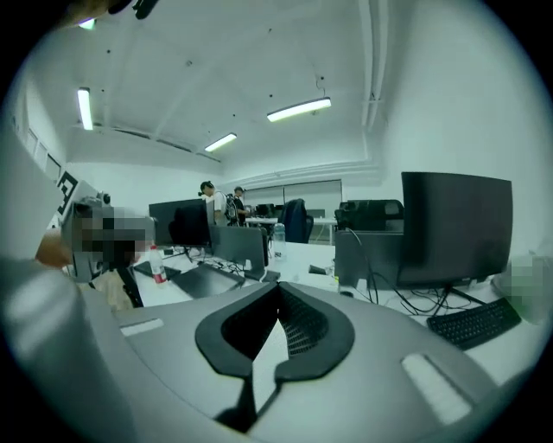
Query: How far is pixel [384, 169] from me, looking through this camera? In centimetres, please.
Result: 231.8 centimetres
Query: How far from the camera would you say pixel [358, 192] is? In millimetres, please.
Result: 2919 millimetres
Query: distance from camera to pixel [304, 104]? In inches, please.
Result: 67.2 inches
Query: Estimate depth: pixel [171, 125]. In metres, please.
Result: 2.471 metres
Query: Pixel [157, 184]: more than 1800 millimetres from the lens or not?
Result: Yes
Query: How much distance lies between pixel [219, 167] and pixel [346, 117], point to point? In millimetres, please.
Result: 4750 millimetres
